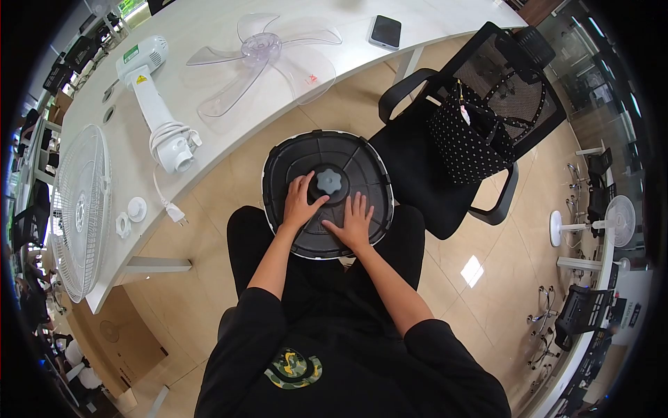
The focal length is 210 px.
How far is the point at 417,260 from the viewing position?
2.010 ft

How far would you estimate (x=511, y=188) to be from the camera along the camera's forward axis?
584 millimetres

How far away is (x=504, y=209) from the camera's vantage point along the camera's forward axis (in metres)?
0.57

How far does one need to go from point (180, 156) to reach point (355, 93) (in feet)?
4.15

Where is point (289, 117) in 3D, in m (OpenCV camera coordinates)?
(-0.269, -0.588, 1.195)

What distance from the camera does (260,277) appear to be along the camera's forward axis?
40.7 centimetres

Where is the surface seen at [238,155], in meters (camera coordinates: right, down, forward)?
(-0.553, -0.336, 1.128)

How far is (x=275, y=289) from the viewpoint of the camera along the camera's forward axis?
1.336 ft

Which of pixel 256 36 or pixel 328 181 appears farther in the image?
pixel 328 181

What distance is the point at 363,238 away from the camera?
1.910ft

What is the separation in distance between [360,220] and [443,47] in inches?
73.23

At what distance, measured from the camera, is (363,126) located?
1201 mm

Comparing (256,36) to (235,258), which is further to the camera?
(235,258)

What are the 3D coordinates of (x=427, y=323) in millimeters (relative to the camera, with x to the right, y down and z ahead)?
(180, 210, 342)

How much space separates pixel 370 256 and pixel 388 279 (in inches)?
3.67

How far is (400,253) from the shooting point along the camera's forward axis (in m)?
0.64

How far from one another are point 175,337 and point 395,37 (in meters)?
1.87

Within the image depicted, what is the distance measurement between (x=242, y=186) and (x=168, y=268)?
2.335 feet

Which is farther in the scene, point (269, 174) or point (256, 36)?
point (269, 174)

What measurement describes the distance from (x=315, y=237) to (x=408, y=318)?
13.36 inches

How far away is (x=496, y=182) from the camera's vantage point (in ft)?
4.48
